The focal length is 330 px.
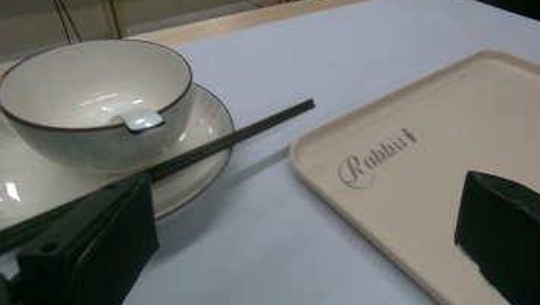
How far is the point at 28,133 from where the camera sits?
0.186 metres

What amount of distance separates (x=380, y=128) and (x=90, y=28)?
56.08 inches

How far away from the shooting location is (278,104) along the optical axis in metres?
0.336

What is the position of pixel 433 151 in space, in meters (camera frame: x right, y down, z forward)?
(0.147, -0.001, 0.294)

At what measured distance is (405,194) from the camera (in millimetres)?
254

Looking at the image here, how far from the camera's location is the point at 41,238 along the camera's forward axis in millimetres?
62

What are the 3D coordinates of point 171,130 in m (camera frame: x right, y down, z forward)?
(-0.063, -0.014, 0.215)

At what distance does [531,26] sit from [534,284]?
659 mm

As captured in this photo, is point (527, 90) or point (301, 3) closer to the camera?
point (527, 90)

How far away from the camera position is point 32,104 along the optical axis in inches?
8.82

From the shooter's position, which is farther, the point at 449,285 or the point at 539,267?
the point at 449,285

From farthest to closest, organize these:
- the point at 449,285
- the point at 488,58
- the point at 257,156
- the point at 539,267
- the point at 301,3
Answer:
the point at 301,3
the point at 488,58
the point at 257,156
the point at 449,285
the point at 539,267

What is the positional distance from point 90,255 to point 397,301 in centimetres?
18.5

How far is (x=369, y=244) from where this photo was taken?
8.73 inches

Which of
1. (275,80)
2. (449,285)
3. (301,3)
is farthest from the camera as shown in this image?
(301,3)

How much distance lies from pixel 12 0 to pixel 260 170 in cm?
134.4

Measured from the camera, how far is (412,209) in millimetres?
244

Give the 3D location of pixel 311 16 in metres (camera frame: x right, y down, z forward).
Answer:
(0.064, -0.208, 0.512)

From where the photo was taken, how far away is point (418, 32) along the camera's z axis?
495mm

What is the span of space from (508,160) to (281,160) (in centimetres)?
20.5

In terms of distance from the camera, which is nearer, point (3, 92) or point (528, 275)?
point (528, 275)

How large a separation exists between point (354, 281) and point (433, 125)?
0.193 meters

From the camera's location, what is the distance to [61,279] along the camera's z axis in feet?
0.186
